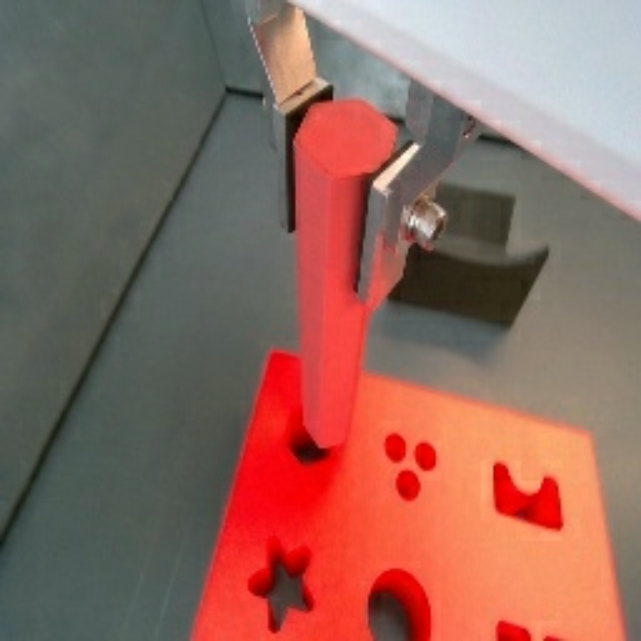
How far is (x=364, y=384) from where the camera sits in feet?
0.928

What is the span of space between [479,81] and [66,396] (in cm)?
34.8

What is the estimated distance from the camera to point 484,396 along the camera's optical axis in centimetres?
33.5

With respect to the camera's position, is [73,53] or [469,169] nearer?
[73,53]

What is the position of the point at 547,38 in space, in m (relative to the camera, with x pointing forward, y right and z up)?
(0.062, 0.038, 0.034)

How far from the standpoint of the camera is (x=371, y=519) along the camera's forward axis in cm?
23.9

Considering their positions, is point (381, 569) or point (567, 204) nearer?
point (381, 569)

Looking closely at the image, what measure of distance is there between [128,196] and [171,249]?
0.184 feet

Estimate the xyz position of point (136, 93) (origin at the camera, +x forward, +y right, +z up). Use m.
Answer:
(0.421, -0.191, 0.186)

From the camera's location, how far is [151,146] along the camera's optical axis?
1.408 ft

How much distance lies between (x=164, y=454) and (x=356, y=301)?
0.223 m

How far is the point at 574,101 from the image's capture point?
0.062 m

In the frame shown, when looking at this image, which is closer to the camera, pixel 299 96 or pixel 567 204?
pixel 299 96

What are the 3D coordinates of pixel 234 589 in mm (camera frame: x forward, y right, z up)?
(220, -44, -113)

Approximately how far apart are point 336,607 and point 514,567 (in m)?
0.106

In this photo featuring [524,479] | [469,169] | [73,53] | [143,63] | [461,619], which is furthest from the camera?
[469,169]

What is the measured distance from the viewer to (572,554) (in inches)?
9.11

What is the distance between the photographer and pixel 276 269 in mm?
400

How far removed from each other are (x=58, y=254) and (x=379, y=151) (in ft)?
1.045

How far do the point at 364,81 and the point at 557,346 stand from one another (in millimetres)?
333

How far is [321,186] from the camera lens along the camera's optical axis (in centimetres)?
11.6

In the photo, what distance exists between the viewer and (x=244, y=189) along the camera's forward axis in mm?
457

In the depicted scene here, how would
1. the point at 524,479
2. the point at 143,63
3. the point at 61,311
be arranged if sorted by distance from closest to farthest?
the point at 524,479
the point at 61,311
the point at 143,63
